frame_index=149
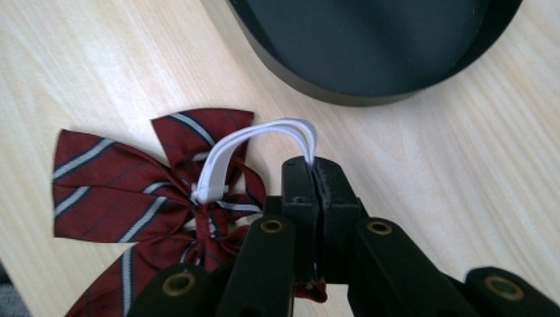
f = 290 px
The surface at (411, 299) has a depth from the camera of 5 cm.
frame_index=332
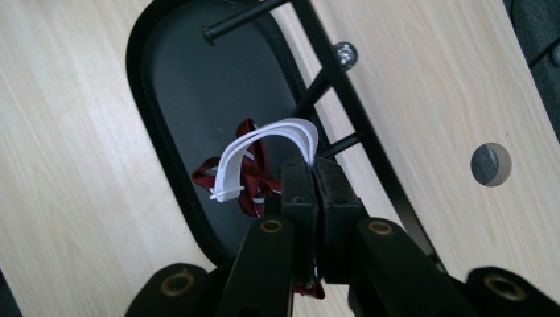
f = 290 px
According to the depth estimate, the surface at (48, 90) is 29 cm from the camera.
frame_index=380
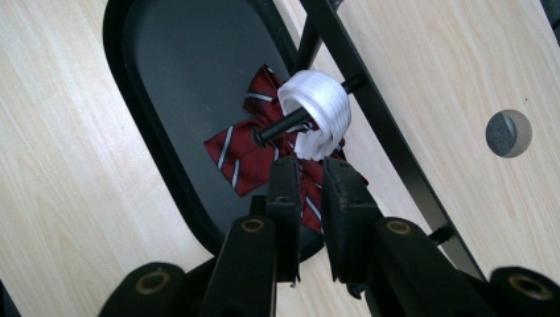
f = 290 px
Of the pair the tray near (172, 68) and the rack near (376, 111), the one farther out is the tray.
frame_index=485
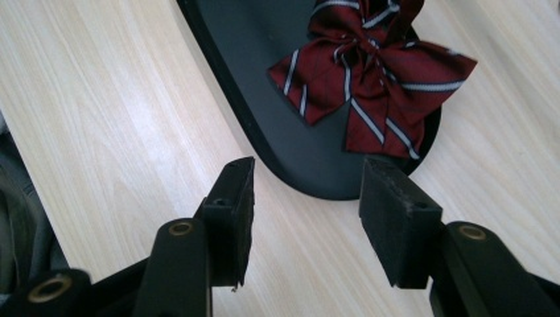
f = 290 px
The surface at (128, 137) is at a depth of 26 cm.
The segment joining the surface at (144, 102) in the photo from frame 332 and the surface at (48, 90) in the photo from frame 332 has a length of 10 cm.
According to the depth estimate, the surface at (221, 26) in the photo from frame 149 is 17 cm from the camera.
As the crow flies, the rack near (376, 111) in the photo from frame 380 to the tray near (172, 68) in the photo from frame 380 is 23 cm.
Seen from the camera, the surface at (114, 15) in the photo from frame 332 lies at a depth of 29 cm.
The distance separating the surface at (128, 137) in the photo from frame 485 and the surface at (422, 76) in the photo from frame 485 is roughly 24 cm.
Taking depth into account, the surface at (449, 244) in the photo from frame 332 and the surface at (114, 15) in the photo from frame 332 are 44 cm apart.
